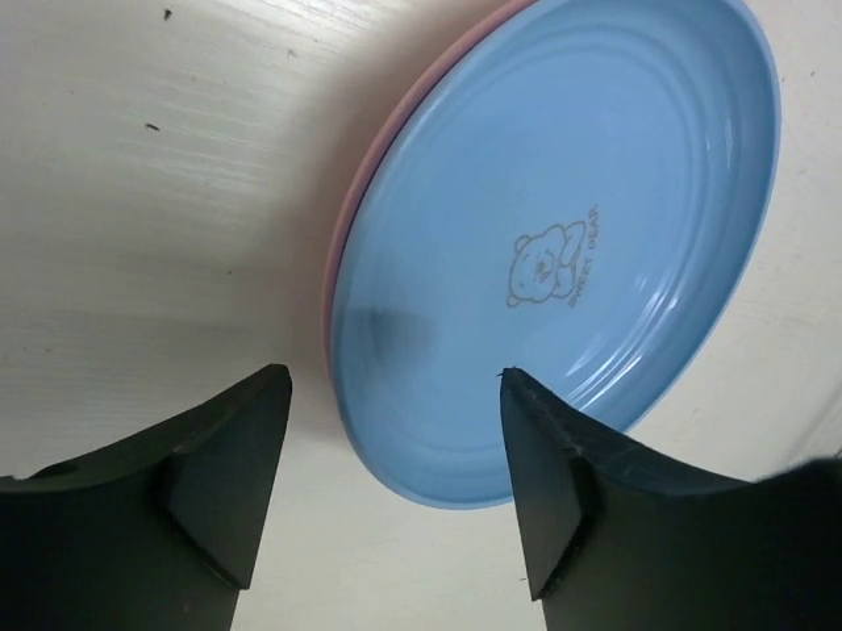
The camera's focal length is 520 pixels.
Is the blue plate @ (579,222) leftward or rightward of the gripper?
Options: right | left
right
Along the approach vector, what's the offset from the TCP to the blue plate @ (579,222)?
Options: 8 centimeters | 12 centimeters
8 centimeters
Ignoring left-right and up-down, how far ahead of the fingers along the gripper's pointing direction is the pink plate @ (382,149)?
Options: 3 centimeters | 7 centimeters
3 centimeters
